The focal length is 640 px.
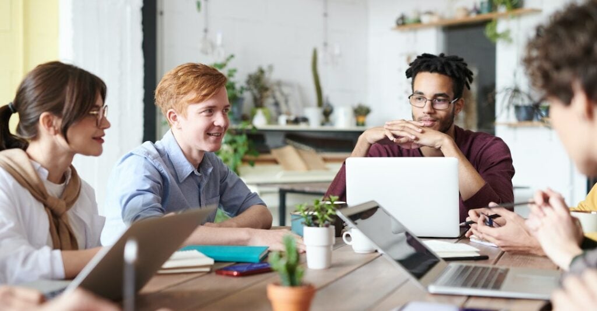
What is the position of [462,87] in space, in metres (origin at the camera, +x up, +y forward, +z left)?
(0.28, 2.66, -0.68)

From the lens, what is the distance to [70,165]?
171 centimetres

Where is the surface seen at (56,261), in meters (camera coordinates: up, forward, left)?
(-0.23, 1.40, 0.53)

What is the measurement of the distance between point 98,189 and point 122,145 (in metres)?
0.34

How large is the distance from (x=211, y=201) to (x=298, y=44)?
11.2ft

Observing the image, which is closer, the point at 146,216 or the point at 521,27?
the point at 146,216

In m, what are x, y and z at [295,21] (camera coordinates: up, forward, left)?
(1.16, 5.57, 0.03)

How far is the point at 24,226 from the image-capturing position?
1497mm

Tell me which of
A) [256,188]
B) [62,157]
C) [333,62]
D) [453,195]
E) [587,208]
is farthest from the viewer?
[333,62]

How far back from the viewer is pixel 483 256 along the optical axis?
174 centimetres

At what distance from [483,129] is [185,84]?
154 inches

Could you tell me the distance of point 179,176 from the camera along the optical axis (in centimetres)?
218

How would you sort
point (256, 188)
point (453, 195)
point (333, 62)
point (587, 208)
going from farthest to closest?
1. point (333, 62)
2. point (256, 188)
3. point (587, 208)
4. point (453, 195)

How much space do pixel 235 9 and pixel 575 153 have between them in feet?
13.9

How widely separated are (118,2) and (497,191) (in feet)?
9.35

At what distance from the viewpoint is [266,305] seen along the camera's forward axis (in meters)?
1.26

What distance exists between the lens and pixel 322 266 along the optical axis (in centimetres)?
162

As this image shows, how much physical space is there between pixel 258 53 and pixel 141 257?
4190mm

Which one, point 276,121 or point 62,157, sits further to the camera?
point 276,121

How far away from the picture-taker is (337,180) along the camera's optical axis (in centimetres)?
258

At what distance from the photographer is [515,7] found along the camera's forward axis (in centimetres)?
511

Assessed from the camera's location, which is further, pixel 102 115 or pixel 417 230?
pixel 417 230

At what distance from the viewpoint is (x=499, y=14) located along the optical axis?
512cm
